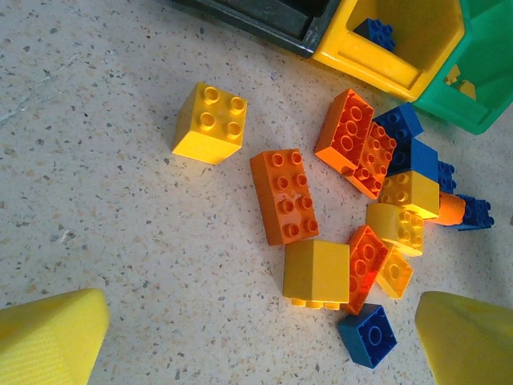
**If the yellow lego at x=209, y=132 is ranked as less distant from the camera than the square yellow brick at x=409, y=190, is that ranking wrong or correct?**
Correct.

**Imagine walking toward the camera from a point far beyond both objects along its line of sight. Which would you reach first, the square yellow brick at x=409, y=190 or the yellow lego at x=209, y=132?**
The square yellow brick.

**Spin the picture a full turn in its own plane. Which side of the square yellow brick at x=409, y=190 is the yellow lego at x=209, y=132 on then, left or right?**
Left.

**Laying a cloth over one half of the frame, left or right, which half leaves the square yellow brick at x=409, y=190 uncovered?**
Left.

